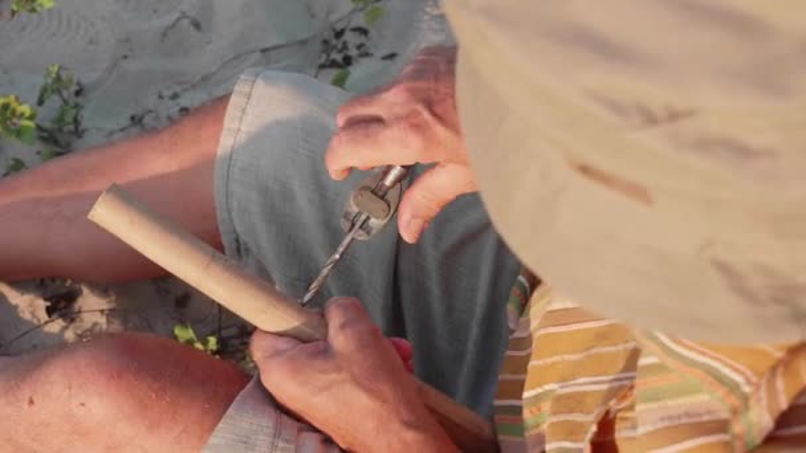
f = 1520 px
Pixel column 521, row 351 and the metal drill bit seen at column 334, row 260 sit about 154 mm from each other.
Pixel column 697, row 171 and pixel column 594, row 241 sit about 71 mm from each other.
Of the pair the metal drill bit seen at column 334, row 260 and pixel column 501, row 130, the one farther out is the metal drill bit seen at column 334, row 260.
Of pixel column 521, row 351 and pixel column 594, row 241, the one farther from the camera is pixel column 521, row 351.
